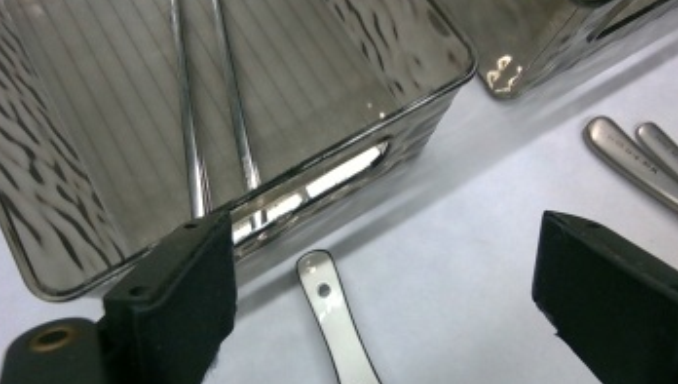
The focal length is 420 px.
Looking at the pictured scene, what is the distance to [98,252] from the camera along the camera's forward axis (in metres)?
0.169

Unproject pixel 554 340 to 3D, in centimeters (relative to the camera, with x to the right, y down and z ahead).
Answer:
(10.0, 6.9, 19.1)

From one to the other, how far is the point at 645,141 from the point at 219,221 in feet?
0.741

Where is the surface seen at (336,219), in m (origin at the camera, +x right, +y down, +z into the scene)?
(-0.001, 0.013, 0.205)

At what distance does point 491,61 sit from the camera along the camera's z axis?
0.206 metres

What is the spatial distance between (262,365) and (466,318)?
96mm

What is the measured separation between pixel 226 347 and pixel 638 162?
22.0 cm

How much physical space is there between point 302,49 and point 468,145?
100 millimetres

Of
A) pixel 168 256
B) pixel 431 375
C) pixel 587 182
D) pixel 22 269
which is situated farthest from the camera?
pixel 587 182

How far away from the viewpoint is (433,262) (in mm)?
200

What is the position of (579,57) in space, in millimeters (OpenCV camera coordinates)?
(124, -69, 214)

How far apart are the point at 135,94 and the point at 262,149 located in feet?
0.235

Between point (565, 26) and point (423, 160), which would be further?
point (423, 160)

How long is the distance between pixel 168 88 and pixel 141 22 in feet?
0.141

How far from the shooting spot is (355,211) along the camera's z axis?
20.6 cm

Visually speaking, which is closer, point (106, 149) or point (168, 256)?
point (168, 256)

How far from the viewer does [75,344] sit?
6.0cm

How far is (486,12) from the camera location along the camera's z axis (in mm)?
192

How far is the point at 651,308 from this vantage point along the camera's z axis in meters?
0.066

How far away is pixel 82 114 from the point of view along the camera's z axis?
8.54 inches

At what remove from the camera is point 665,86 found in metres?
0.226

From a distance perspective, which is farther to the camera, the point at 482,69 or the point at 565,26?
the point at 482,69

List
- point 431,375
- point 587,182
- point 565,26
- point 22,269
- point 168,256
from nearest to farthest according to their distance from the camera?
point 168,256 → point 22,269 → point 565,26 → point 431,375 → point 587,182
